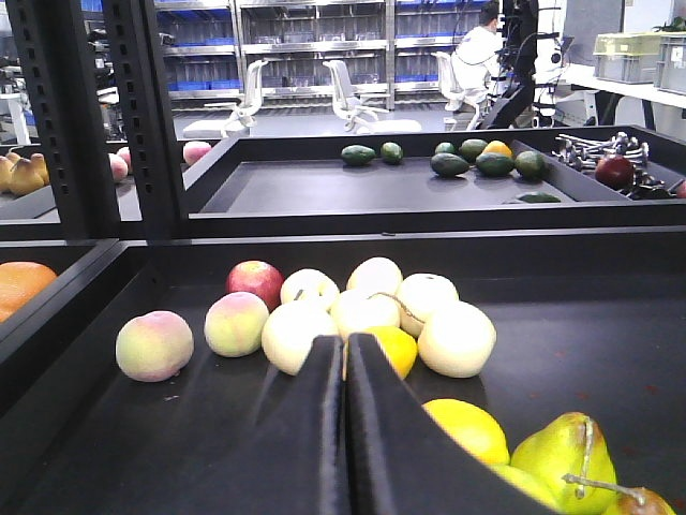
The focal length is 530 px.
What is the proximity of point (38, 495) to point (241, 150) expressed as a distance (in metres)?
1.185

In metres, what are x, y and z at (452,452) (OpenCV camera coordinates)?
(0.015, 0.029, 0.074)

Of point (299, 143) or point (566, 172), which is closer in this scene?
point (566, 172)

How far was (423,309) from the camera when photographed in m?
0.612

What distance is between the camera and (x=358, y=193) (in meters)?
1.224

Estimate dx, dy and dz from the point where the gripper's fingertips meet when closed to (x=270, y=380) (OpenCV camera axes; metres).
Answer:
(-0.078, 0.124, 0.468)

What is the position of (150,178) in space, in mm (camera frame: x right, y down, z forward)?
(-281, -92, 789)

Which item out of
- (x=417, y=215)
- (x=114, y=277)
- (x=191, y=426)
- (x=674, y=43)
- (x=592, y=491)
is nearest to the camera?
(x=592, y=491)

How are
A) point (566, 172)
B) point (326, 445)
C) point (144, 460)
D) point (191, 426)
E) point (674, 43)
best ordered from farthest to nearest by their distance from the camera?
point (674, 43), point (566, 172), point (191, 426), point (144, 460), point (326, 445)

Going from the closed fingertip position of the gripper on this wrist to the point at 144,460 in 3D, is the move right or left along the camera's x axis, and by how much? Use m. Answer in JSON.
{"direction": "left", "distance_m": 0.178}

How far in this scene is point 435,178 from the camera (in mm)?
1319

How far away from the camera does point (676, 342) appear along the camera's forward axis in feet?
2.050

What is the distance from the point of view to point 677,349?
24.06 inches

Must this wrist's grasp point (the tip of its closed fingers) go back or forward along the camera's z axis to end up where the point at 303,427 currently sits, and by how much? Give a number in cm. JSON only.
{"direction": "back", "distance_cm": 4.1}

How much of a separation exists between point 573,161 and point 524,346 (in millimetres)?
838

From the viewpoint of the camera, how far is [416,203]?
1141 millimetres

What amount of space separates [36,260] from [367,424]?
2.866 ft

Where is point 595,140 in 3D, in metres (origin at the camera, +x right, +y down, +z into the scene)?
(0.720, -0.286, 1.510)

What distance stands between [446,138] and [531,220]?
689 millimetres

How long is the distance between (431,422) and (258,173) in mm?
1377

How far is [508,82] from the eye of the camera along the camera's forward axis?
238.3 centimetres

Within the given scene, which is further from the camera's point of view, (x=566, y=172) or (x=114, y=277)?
(x=566, y=172)

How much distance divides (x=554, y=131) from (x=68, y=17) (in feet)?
4.076

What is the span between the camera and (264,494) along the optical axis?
61 millimetres

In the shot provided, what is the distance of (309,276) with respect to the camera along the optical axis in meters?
0.669

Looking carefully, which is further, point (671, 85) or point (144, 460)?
point (671, 85)

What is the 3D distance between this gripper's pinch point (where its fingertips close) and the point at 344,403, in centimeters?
1.2
